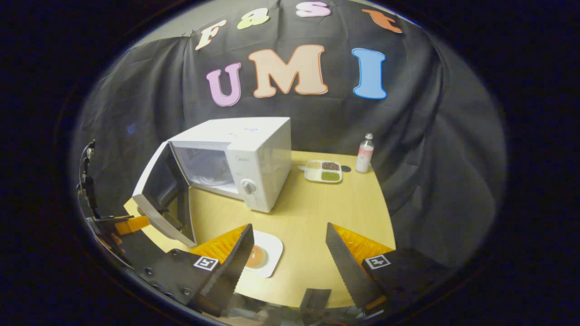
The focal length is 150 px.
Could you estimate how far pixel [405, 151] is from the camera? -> Pixel [405, 151] sits about 0.641 m away.
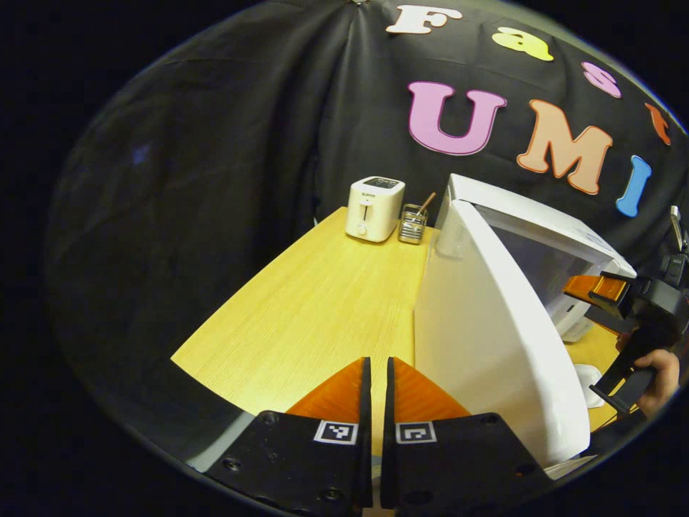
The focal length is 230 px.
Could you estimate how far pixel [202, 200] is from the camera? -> Pixel [202, 200] sits about 0.433 m away.
